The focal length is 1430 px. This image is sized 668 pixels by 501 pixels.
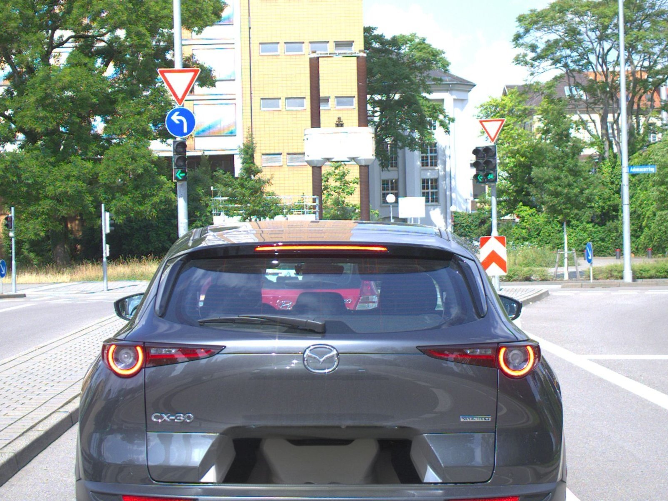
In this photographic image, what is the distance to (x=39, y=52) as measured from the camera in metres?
64.8

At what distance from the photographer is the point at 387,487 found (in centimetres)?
494

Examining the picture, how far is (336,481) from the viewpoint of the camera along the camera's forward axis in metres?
4.84

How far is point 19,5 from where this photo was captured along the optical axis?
64.5 meters

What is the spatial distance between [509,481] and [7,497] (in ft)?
13.7

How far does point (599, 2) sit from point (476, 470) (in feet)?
253

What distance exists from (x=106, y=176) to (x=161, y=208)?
4.83 meters

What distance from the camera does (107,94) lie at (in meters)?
66.3

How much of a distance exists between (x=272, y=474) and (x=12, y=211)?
63.8 m

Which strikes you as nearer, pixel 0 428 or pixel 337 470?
pixel 337 470

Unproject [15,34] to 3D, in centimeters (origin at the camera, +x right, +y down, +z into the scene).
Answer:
(-1468, -992, 6568)

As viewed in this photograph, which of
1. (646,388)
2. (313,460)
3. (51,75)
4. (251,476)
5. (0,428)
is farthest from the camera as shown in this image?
(51,75)

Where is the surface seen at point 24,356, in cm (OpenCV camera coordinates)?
(-367, 125, 1692)

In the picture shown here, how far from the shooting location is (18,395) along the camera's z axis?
1191cm

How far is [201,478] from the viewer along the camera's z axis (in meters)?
4.67

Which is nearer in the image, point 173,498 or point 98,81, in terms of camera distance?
point 173,498

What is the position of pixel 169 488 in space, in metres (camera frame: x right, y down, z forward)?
(-0.54, 0.78, 4.72)

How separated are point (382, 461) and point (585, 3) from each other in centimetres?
7763

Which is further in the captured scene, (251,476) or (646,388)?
(646,388)

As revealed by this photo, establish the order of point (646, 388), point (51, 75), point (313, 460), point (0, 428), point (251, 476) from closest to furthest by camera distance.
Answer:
point (251, 476)
point (313, 460)
point (0, 428)
point (646, 388)
point (51, 75)

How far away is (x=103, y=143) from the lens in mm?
66890

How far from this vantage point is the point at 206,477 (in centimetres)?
471

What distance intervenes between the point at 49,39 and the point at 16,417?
56488 mm
